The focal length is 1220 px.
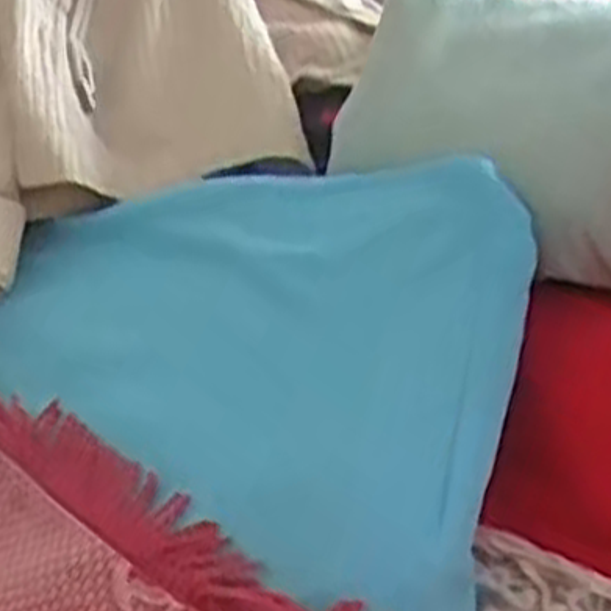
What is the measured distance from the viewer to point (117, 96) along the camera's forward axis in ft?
2.451

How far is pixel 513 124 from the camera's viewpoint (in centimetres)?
76.1

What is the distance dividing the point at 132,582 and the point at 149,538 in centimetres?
2.2

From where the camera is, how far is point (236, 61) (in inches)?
29.52

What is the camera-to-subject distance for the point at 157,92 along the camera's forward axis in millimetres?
742

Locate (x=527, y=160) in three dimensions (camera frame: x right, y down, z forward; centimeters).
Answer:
(13.8, -9.1, 77.0)

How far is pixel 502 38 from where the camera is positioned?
2.397 ft

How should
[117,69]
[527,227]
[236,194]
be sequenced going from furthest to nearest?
[117,69], [236,194], [527,227]

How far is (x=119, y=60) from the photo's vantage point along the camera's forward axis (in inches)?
29.59

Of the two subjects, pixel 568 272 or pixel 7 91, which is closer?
pixel 568 272

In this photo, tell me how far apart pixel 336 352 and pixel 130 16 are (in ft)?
0.926

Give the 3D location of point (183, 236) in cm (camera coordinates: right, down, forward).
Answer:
(-6.6, -3.7, 65.9)

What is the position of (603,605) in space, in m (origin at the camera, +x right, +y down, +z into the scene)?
(0.134, 0.135, 0.550)

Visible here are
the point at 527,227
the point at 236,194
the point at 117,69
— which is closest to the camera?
the point at 527,227

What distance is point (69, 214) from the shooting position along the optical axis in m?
0.705

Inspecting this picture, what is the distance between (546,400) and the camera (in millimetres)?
605

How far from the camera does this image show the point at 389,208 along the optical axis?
0.612 meters

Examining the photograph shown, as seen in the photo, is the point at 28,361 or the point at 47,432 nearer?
the point at 47,432

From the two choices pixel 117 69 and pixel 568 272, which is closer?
pixel 568 272

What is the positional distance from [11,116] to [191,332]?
176mm

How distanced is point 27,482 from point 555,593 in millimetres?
270

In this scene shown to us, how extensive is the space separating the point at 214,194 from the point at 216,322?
0.072 meters

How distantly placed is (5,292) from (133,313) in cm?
7.9
